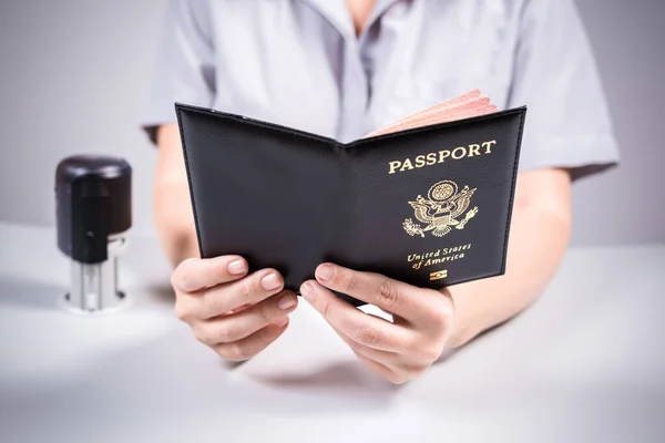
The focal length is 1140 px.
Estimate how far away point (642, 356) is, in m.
0.780
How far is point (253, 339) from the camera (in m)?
0.731
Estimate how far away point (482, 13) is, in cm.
87.6
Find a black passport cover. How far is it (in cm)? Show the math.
Location: (355, 196)
Edge pixels: (192, 186), (511, 206)
Apparent size = sqrt((511 - 192)**2 + (206 - 186)**2) = 320 px
Actual size ~ 17.5 cm
Distance from the camera = focal length * actual size / apparent size = 1140 * 17.5 / 320 = 62.3 cm
